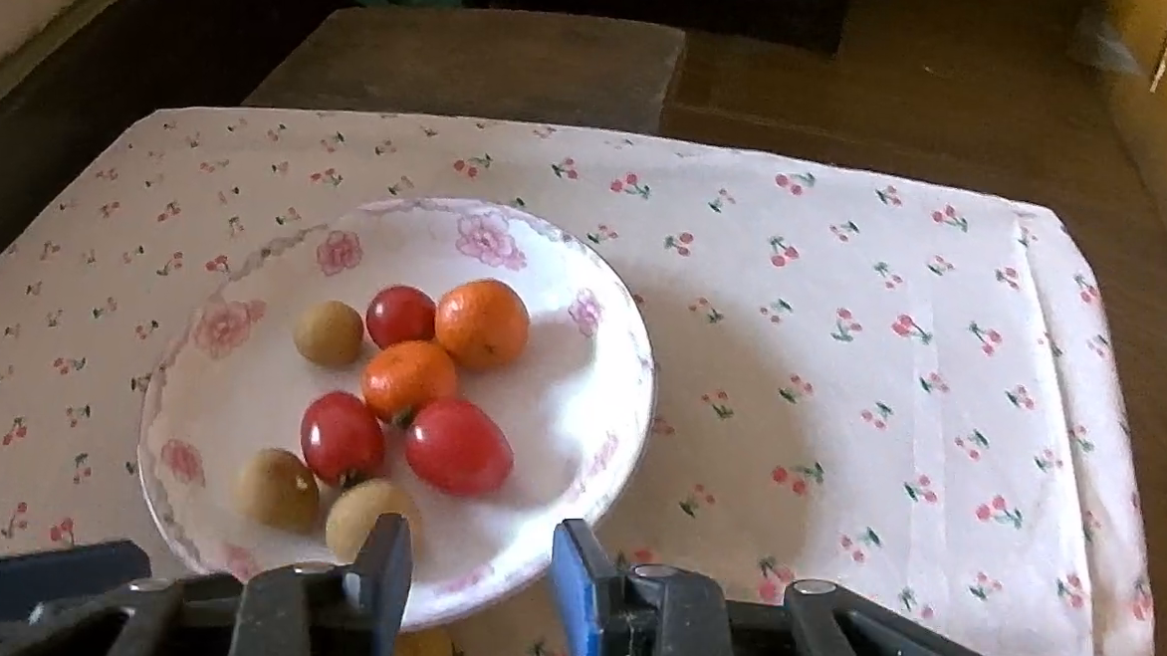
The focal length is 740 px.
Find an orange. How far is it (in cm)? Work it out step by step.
Position in the image: (484, 324)
Endpoints: (435, 331), (528, 317)
Apparent size = sqrt((528 - 435)^2 + (331 - 317)^2) = 94 px
Actual size ≈ 3.4 cm
Depth = focal length * actual size / apparent size = 740 * 3.4 / 94 = 26.8 cm
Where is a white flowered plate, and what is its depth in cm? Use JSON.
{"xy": [230, 391], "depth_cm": 28.4}
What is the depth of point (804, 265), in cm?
30.4
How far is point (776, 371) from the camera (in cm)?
27.3
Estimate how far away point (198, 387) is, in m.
0.28
